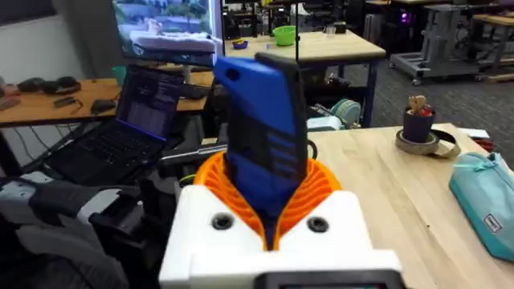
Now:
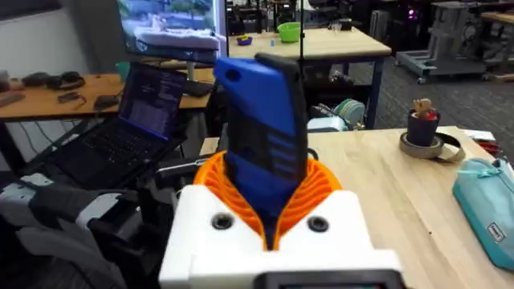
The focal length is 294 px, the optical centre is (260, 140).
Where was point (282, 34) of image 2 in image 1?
[277, 37]
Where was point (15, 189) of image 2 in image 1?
[15, 186]
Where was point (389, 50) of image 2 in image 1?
[384, 52]
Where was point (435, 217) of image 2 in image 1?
[433, 211]
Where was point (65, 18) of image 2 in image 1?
[61, 23]
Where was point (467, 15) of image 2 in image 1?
[459, 18]
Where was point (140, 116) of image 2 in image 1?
[137, 118]
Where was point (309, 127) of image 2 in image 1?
[308, 126]
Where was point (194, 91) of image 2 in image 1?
[191, 94]
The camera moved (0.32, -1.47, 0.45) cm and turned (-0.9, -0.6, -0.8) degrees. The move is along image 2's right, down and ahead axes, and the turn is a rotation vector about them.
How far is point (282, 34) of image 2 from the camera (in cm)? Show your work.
In image 1: (277, 37)
Lens distortion: small
With the camera's turn undone = (277, 37) rotated by (0.9, 0.6, 0.8) degrees = (282, 32)
Shift in y = 32 - 34 = -2 px, too small to triangulate
Depth ≈ 237.9 cm
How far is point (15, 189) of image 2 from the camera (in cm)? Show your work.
In image 1: (15, 186)
Lens distortion: small
With the camera's turn undone = (15, 186) rotated by (0.9, 0.6, 0.8) degrees = (20, 178)
Shift in y = 178 - 189 = -11 px
Pixels from centre = 178 - 140 = 38 px
Depth = (focal length * move down - pixels from centre * move ahead) / shift = (294 * (-1.47) - 38 * 0.45) / (-11) = (-432.18 - 17.1) / (-11) = -449.28 / (-11) = 40.8 cm
